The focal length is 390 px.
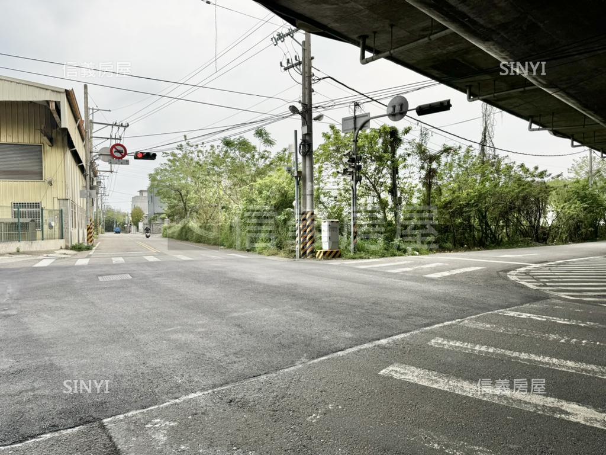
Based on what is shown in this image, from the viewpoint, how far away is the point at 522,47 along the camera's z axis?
8.58m

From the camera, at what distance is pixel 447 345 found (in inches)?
181

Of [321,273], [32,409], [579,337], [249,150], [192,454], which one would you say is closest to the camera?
[192,454]

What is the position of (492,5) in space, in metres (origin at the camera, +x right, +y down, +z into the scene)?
(3.35, -3.92, 6.83)

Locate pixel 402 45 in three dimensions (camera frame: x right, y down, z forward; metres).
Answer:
(2.52, -4.61, 9.78)

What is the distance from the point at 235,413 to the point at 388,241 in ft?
57.9

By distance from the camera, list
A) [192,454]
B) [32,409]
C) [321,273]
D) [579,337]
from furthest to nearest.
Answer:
1. [321,273]
2. [579,337]
3. [32,409]
4. [192,454]

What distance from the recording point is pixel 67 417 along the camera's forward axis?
9.55ft

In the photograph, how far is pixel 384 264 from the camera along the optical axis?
13.9 metres

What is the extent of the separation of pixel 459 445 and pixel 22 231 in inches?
926

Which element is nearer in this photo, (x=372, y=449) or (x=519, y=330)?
(x=372, y=449)

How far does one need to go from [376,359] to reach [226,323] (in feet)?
7.88

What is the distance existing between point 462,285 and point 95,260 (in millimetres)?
13984

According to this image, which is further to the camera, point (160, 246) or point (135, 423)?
point (160, 246)

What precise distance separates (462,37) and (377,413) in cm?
870

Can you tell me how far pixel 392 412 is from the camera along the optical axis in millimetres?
2959

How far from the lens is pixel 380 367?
3.88 meters

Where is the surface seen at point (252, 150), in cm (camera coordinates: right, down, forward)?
(-396, -611, 3059)

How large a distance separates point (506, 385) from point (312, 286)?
5.73 m

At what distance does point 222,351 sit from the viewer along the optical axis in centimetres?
439

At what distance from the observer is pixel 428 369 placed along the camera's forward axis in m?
3.81

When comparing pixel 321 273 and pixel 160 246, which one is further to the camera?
pixel 160 246

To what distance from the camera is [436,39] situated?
9.47m
